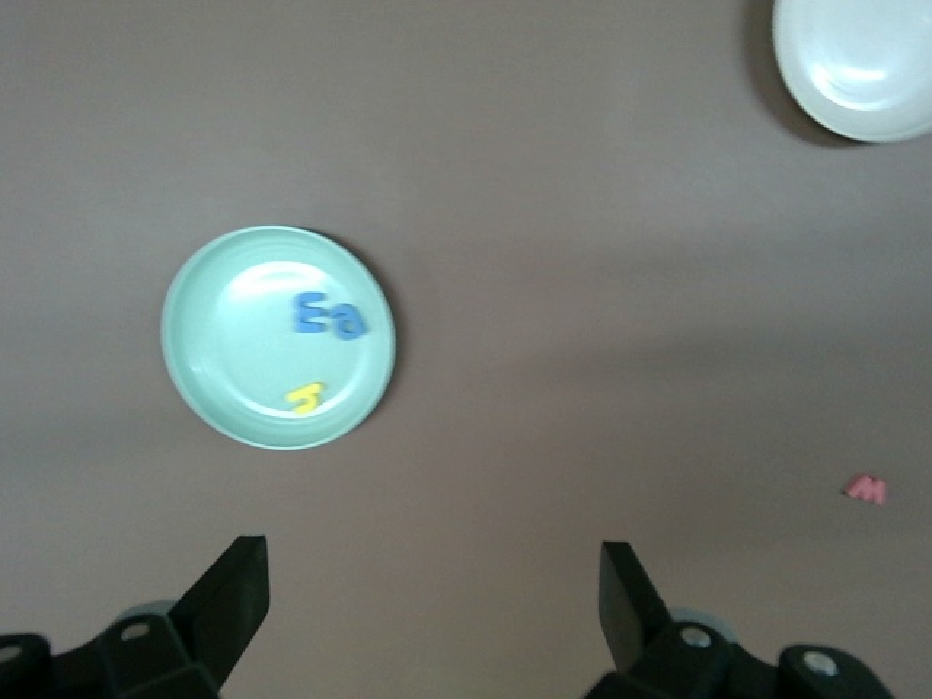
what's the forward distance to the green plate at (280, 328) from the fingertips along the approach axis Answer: 35.5 cm
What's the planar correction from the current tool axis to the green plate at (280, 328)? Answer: left by 16.3 cm and up by 5.6 cm
